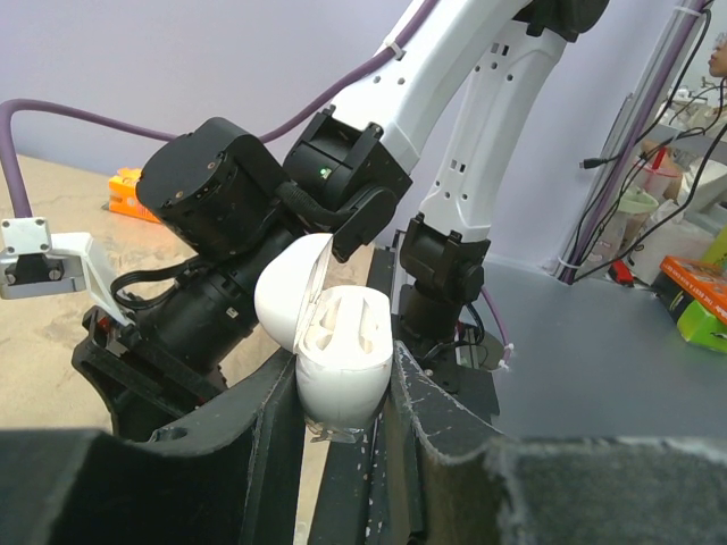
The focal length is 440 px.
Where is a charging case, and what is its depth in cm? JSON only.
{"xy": [336, 328], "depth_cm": 11.4}
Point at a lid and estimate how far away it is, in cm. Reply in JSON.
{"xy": [289, 288], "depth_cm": 11.2}
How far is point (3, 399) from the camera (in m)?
0.350
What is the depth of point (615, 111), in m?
0.658
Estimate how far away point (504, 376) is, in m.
0.504
